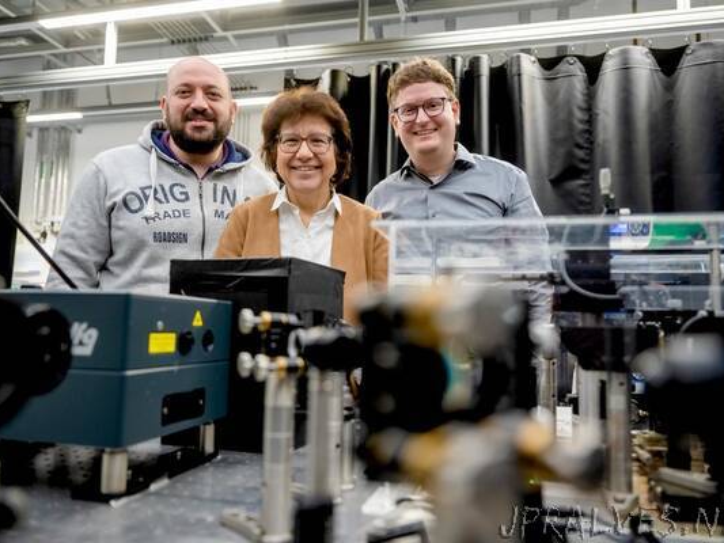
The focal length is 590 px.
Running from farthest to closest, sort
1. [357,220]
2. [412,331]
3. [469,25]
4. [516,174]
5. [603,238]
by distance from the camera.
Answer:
[469,25] > [516,174] > [357,220] > [603,238] > [412,331]

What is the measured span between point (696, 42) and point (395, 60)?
4.20 feet

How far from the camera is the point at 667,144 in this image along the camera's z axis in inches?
101

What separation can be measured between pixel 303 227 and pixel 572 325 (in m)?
0.97

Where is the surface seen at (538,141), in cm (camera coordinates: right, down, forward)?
(78, -58, 263)

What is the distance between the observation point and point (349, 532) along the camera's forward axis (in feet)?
2.23

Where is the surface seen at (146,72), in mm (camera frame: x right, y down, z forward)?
(-927, -854, 2544)

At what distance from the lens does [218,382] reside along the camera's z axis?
972mm

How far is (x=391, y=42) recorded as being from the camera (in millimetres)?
2360

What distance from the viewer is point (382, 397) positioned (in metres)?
0.55

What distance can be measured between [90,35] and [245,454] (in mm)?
4297

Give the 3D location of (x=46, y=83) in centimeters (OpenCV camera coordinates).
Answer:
(-140, -84, 263)

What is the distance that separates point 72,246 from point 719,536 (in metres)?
1.79

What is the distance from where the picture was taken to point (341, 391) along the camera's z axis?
2.54 ft

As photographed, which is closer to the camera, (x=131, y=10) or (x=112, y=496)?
(x=112, y=496)

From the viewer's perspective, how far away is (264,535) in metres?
0.62

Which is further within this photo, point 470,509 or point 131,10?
point 131,10

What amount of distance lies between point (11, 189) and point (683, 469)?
332 centimetres

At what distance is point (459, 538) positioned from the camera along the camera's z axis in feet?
1.38

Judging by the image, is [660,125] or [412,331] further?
[660,125]

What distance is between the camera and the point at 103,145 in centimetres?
527

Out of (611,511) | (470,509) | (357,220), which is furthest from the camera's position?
(357,220)

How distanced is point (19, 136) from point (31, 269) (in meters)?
1.53
